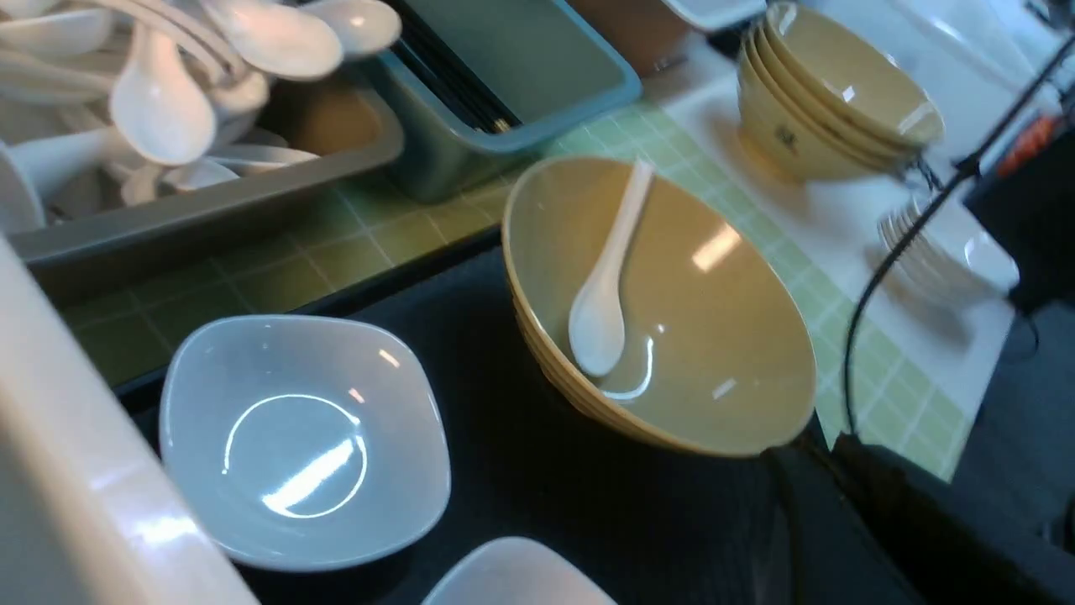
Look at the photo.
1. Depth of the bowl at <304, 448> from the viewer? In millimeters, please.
362 millimeters
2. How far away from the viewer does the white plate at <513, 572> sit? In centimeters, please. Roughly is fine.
36 centimeters
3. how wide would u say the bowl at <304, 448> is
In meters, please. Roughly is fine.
0.13 meters
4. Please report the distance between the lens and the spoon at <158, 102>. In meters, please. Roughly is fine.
0.34 meters
